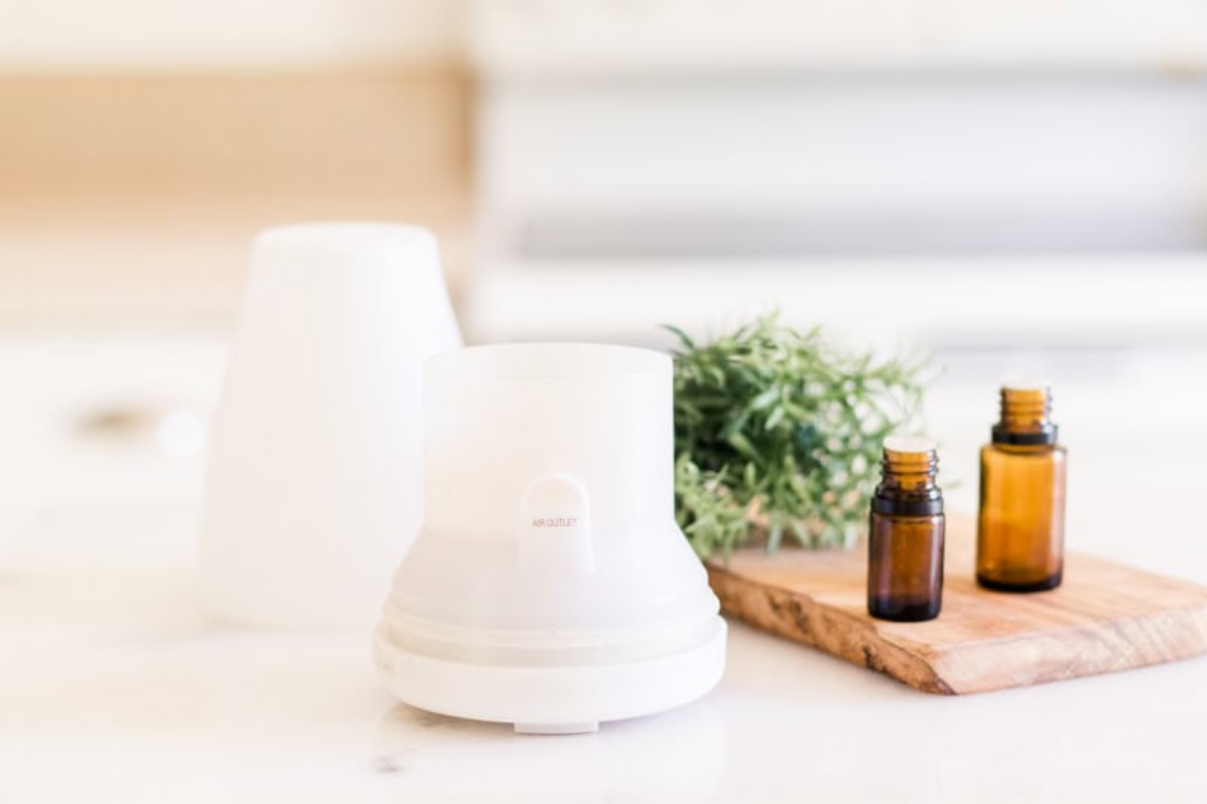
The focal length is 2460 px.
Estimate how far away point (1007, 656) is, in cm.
73.1
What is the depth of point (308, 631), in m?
0.798
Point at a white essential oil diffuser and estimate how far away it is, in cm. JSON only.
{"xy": [323, 426], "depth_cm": 79.5}
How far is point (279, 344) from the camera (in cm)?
80.3
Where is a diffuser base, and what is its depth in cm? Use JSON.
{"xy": [552, 687], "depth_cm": 68.5}
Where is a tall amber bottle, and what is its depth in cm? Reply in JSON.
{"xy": [1022, 497], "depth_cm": 79.9}
